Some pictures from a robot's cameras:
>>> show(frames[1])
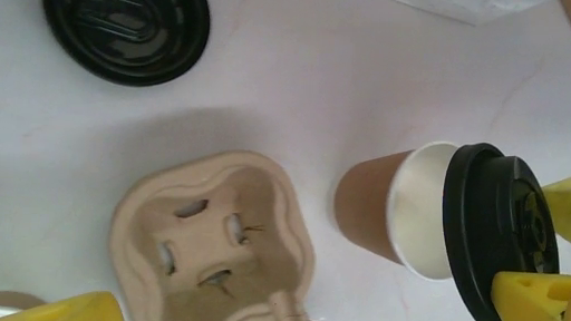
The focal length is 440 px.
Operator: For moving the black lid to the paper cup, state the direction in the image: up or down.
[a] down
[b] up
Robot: [a]
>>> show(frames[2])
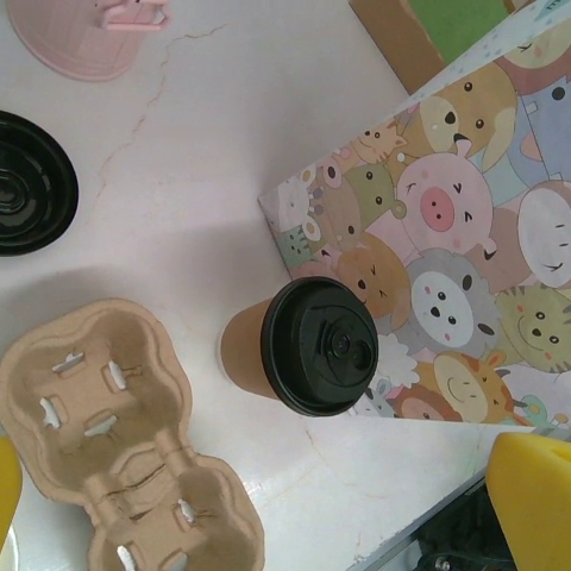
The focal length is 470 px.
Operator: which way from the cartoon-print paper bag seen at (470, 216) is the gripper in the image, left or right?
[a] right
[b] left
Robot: [b]
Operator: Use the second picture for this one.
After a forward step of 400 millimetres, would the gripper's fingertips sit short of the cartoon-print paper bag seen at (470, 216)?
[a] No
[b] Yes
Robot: [a]
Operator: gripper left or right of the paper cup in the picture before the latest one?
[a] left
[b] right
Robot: [a]
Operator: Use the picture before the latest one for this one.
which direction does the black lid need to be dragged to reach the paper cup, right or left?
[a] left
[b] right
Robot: [b]
